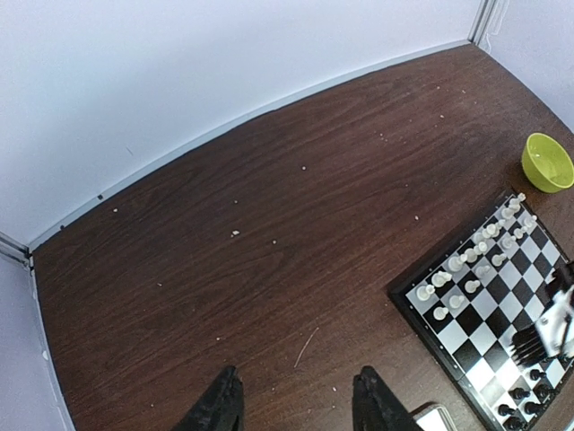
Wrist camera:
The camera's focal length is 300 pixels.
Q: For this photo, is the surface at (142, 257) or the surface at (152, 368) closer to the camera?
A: surface at (152, 368)
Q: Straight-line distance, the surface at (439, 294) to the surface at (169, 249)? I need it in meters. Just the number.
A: 0.365
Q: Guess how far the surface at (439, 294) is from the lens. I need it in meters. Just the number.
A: 0.340
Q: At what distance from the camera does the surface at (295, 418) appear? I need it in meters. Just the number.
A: 0.303
